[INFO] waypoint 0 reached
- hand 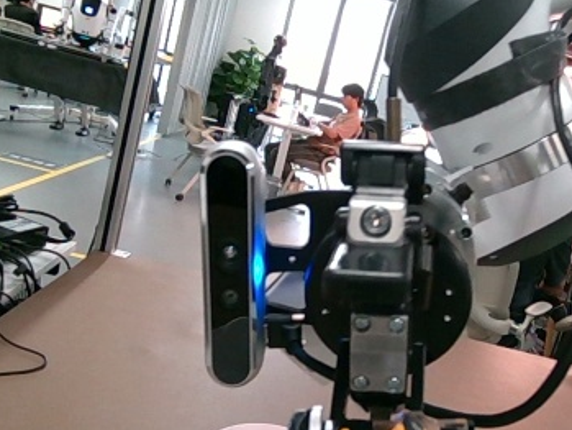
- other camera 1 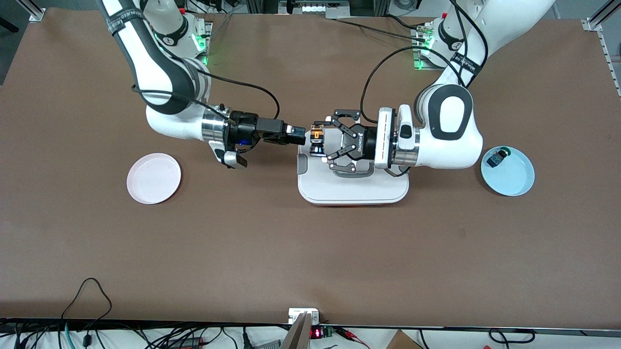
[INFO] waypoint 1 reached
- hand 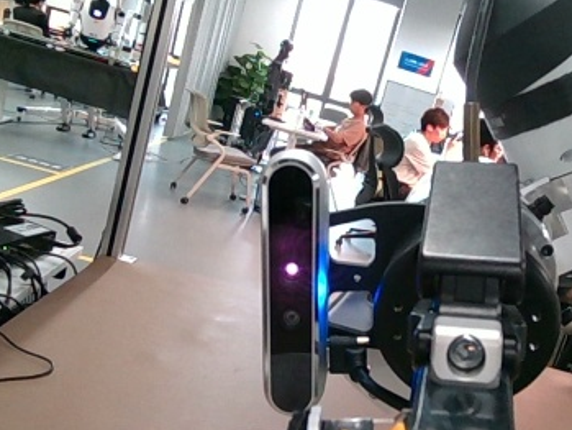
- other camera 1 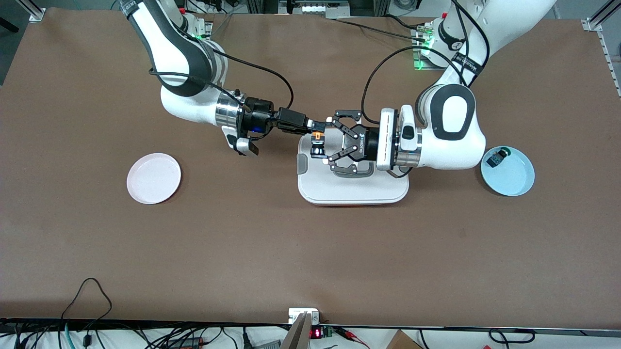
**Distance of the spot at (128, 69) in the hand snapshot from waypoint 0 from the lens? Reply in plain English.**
In camera coordinates, the spot at (128, 69) in the hand snapshot from waypoint 0 has a depth of 136.3 centimeters.

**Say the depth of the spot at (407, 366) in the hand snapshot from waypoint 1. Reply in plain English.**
The spot at (407, 366) in the hand snapshot from waypoint 1 is at a depth of 23.1 centimeters.

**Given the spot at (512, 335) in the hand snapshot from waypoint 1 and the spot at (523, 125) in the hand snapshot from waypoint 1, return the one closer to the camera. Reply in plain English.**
From the camera's viewpoint, the closer of the spot at (512, 335) in the hand snapshot from waypoint 1 and the spot at (523, 125) in the hand snapshot from waypoint 1 is the spot at (512, 335) in the hand snapshot from waypoint 1.

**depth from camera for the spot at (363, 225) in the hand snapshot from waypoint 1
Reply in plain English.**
The spot at (363, 225) in the hand snapshot from waypoint 1 appears at a camera distance of 25.5 centimeters.

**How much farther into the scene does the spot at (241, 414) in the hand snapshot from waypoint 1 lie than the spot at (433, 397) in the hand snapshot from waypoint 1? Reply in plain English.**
Relative to the spot at (433, 397) in the hand snapshot from waypoint 1, the spot at (241, 414) in the hand snapshot from waypoint 1 is further back by 80.3 centimeters.

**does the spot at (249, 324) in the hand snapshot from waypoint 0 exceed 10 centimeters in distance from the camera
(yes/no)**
yes

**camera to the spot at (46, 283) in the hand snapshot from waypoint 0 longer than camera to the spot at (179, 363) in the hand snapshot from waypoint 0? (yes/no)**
yes

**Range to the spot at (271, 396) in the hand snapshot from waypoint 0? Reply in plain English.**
The range from the camera to the spot at (271, 396) in the hand snapshot from waypoint 0 is 98.4 centimeters.

